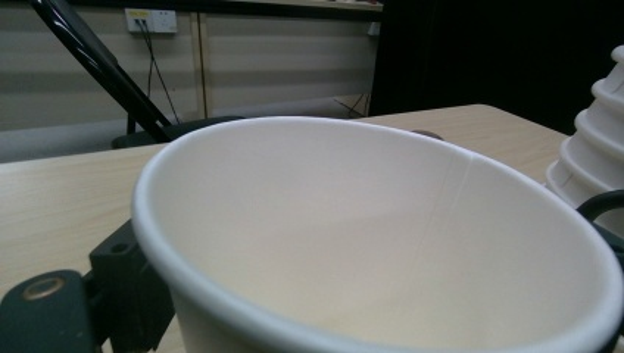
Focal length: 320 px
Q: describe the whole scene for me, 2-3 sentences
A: A white paper cup with a rolled rim fills the foreground, with dark gripper parts visible at its sides. Behind it is a light wood-look table with a stack of white cups at the right edge. In the background there's a black chair and a pale wall or partition with a power socket and hanging cables.
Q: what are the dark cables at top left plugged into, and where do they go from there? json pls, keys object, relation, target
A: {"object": "dark cables", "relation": "plugged into and hanging down from", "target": "white wall socket"}
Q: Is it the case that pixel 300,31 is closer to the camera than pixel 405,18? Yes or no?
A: no
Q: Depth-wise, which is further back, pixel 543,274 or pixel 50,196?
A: pixel 50,196
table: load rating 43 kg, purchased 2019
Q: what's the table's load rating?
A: The table's load rating is 43 kg.
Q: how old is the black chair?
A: Can't tell from the photo.
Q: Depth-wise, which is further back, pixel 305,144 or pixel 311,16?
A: pixel 311,16
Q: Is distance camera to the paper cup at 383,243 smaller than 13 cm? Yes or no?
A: yes
